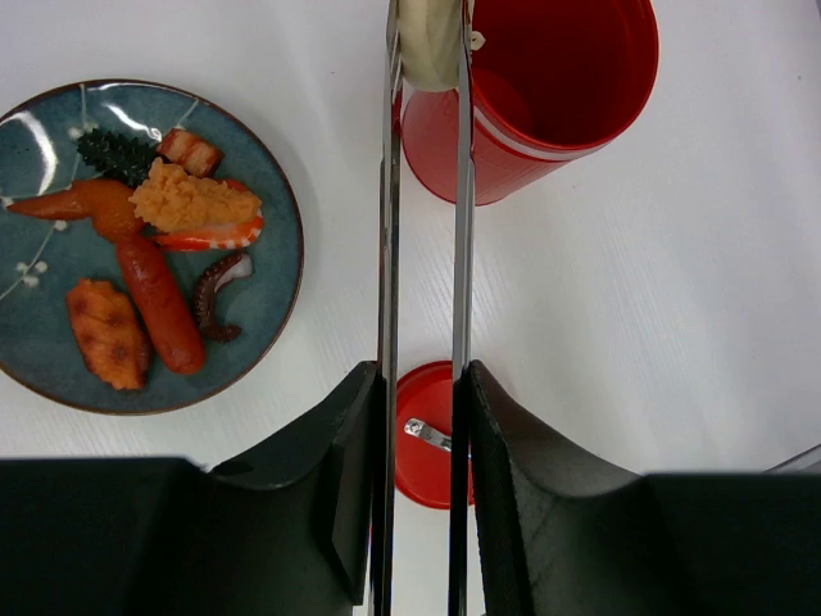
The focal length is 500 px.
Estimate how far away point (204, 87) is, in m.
0.344
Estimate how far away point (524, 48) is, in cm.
32.2
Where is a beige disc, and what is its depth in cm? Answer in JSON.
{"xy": [430, 39], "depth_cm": 15.2}
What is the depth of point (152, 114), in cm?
31.9
